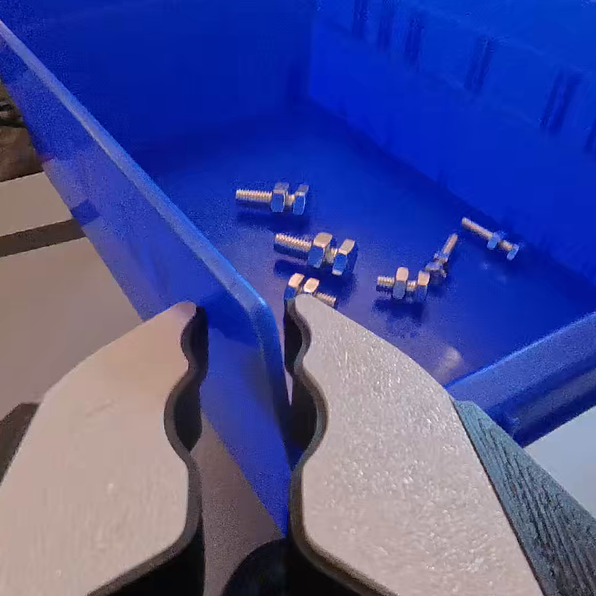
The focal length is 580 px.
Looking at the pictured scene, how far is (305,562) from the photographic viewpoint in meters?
0.07

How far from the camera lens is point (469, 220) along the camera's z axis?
29.9 cm

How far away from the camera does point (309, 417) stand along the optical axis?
9.9 cm

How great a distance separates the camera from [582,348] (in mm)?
167

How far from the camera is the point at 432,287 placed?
0.27 metres

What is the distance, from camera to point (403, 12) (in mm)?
323

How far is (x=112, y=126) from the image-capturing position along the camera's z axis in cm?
33.5

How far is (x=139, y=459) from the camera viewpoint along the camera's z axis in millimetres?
80
